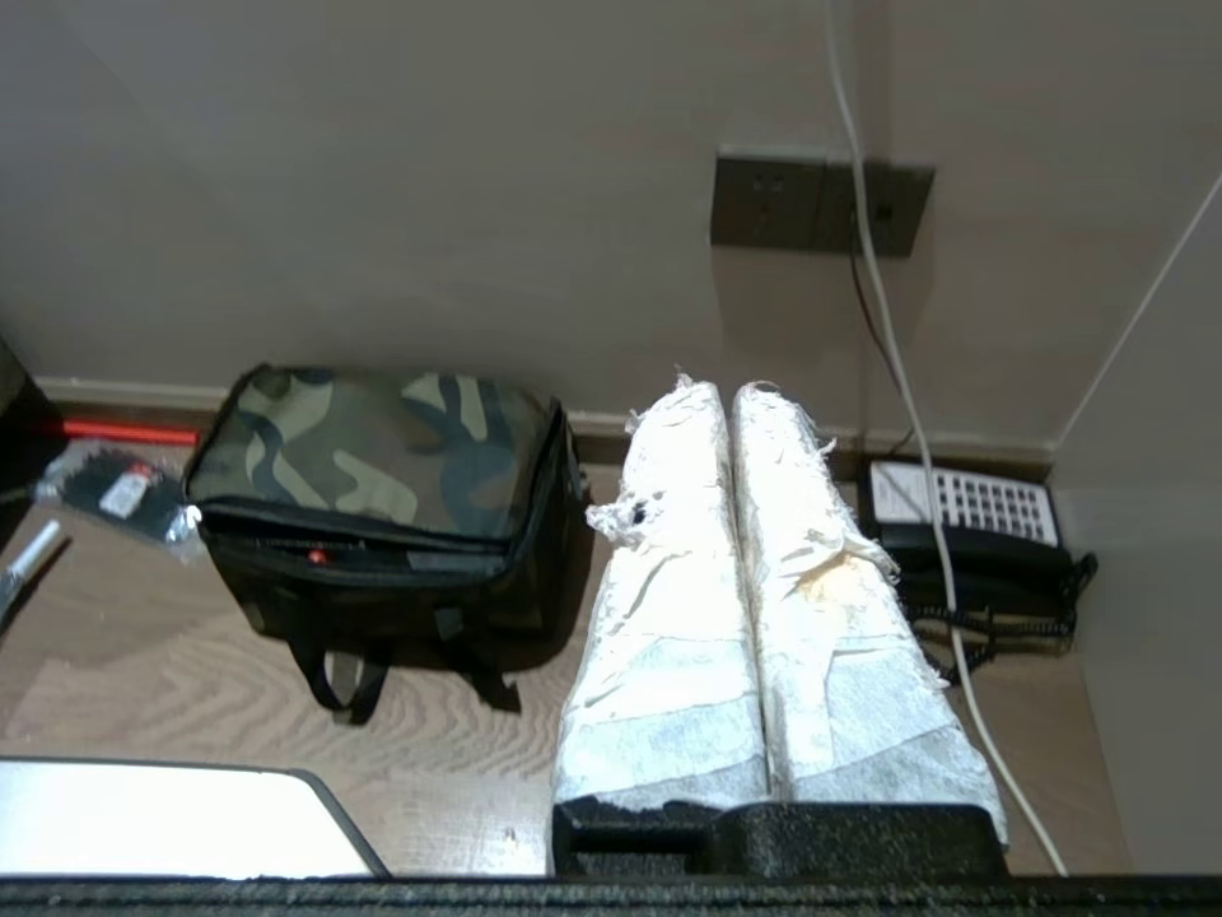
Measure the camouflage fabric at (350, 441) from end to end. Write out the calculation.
Physical size: about 30.3 cm
Edges: (218, 426), (534, 464)
Apparent size = sqrt((534 - 218)^2 + (464 - 426)^2) = 318 px
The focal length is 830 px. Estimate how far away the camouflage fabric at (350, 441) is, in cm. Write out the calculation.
Distance from the camera = focal length * physical size / apparent size = 830 * 30.3 / 318 = 79.1 cm
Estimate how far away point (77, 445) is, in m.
0.983
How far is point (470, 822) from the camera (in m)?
0.733
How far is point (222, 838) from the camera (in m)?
0.486
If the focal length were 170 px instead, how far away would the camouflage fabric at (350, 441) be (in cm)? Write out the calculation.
Distance from the camera = focal length * physical size / apparent size = 170 * 30.3 / 318 = 16.2 cm
